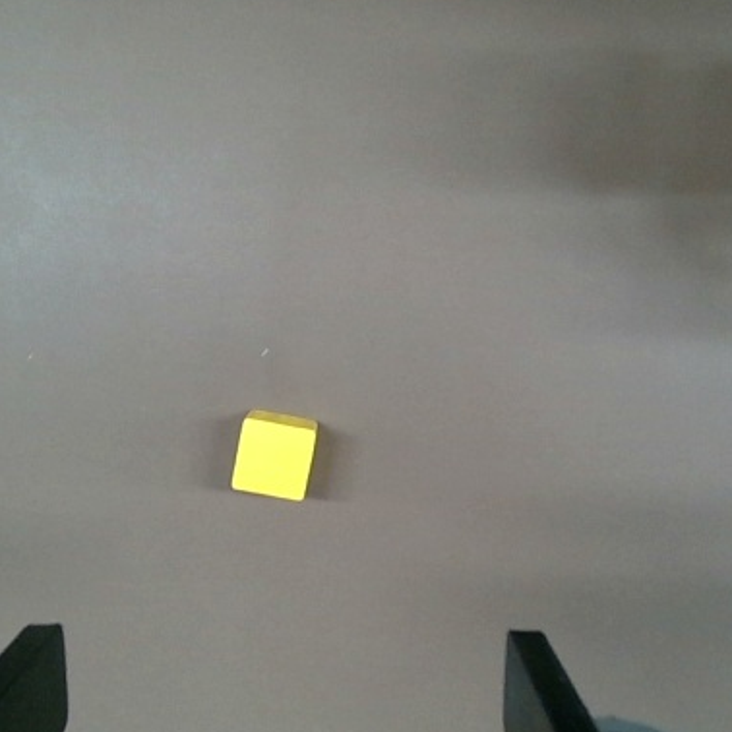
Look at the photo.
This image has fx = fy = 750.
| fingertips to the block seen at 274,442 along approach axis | 13.2 in |
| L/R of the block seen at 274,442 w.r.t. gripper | Left |
